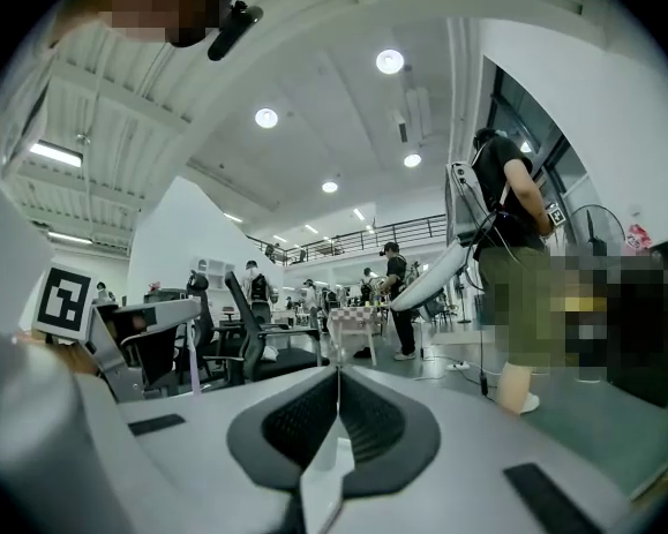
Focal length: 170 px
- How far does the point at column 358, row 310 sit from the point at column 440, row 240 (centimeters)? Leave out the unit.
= 497.5
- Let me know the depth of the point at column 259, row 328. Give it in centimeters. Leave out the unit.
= 82.4
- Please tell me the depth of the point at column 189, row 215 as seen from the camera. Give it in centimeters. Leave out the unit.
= 307.2
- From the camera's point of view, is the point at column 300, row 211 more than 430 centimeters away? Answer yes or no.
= Yes.
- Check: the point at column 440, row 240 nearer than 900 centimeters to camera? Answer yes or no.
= Yes.
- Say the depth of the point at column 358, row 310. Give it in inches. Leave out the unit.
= 81.2
